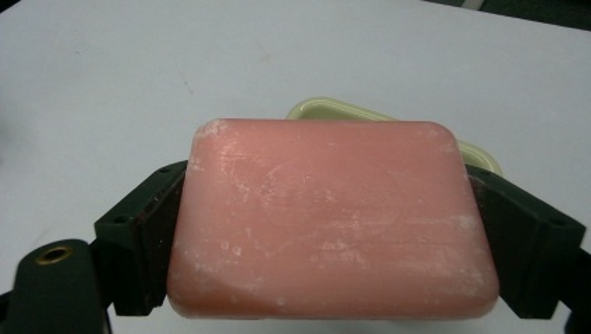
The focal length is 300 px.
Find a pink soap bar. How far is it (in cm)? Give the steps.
Pixel: (331, 230)
Opposite edges: (179, 219), (480, 219)
Size in pixels = 480 - 179 = 301 px
True size ~ 7.2 cm
Distance = focal length * true size / size in pixels = 300 * 7.2 / 301 = 7.2 cm
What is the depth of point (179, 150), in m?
0.228
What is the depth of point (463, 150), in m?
0.161
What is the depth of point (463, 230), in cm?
7.0
